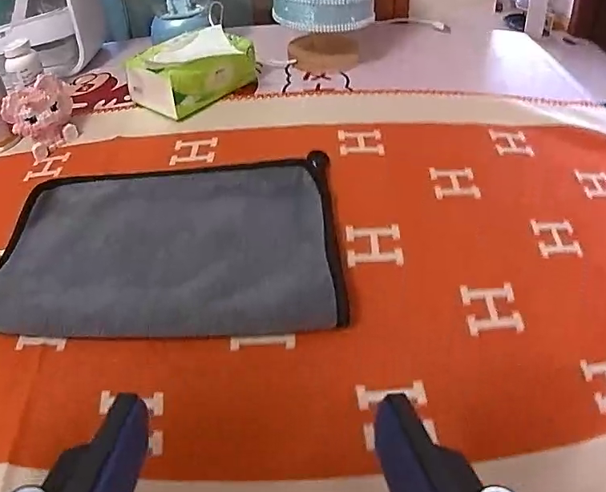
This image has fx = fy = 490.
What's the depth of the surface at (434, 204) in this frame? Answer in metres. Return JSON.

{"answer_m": 0.438}

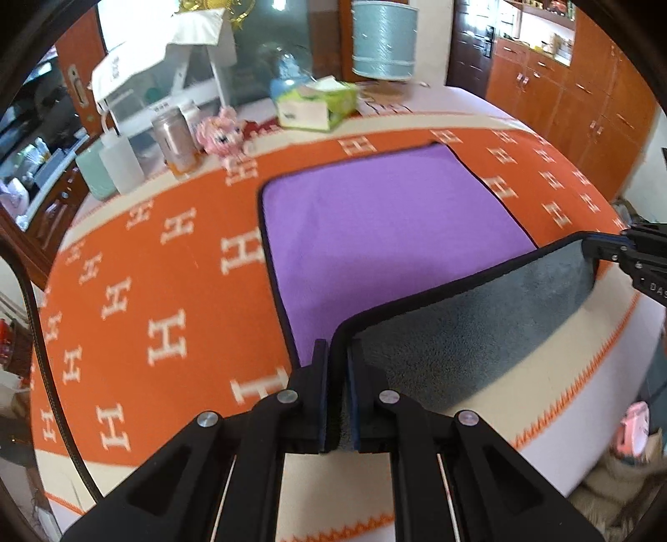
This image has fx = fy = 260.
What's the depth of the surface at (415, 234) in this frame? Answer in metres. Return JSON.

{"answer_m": 0.240}

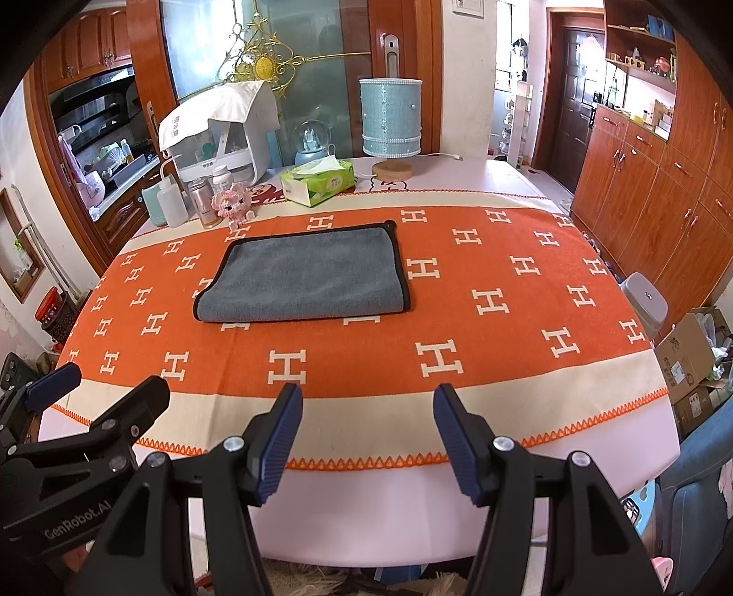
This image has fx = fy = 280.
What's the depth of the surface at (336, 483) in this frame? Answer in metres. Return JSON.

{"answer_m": 0.230}

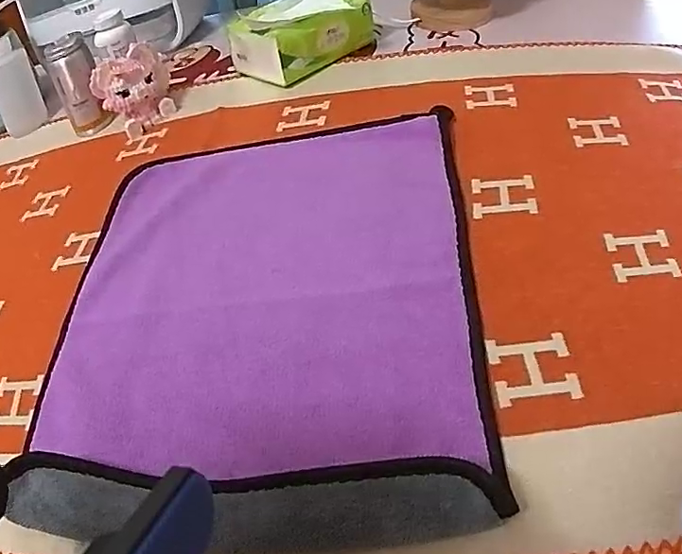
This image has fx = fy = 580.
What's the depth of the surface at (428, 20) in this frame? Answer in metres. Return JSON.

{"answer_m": 0.634}

